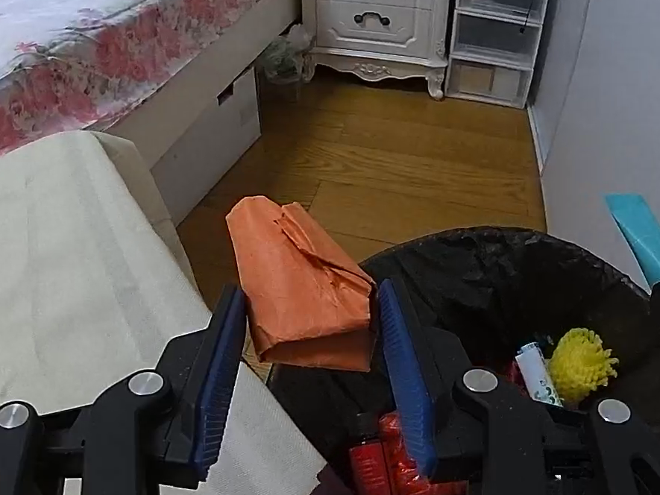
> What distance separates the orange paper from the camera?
11.5 cm
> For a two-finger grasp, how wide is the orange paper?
3.6 cm
